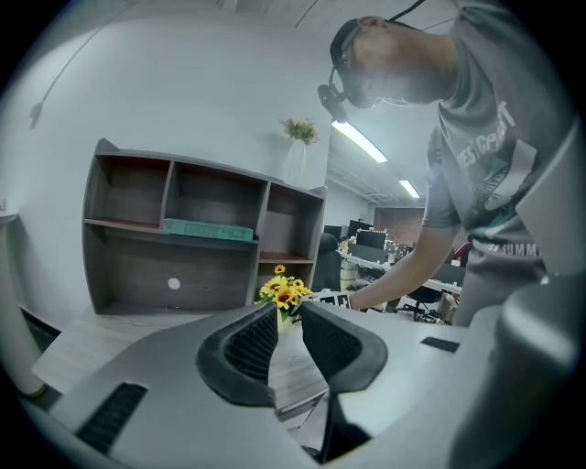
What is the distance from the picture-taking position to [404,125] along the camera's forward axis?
38.84 inches

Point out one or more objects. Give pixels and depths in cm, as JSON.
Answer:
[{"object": "flowers", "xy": [283, 294], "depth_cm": 42.8}]

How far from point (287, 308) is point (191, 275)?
363mm

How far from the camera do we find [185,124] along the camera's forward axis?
0.967 ft

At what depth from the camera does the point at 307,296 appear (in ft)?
1.39

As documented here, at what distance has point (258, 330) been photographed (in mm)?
82

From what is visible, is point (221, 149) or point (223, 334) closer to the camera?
point (223, 334)

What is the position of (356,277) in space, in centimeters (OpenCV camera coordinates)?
(118.4, 81.2, 234.3)

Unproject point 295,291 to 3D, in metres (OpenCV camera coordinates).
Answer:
(0.010, 0.194, 0.435)

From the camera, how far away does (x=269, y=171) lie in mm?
405

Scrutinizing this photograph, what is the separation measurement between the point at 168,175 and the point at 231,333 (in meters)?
0.41

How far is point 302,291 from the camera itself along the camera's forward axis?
0.44 metres

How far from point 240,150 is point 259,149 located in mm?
59

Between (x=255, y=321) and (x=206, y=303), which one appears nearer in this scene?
(x=255, y=321)

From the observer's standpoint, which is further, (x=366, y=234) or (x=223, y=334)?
(x=366, y=234)

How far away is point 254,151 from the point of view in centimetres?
37.9

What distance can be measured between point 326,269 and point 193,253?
607 mm

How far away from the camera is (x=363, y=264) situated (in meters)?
1.75
